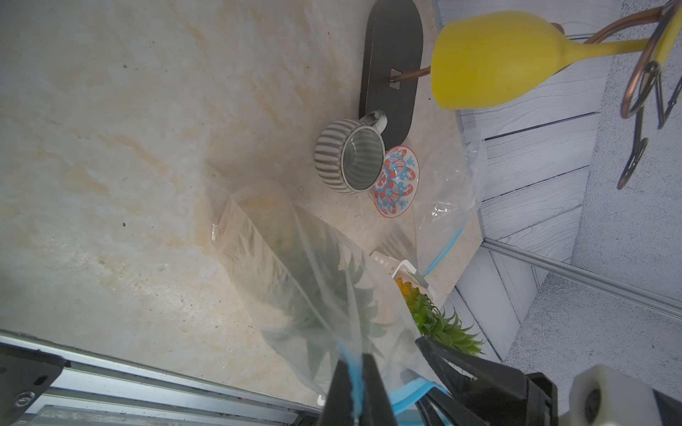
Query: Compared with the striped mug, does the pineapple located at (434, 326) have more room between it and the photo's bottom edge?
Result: no
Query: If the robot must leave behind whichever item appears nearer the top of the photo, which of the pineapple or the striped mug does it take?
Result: the pineapple
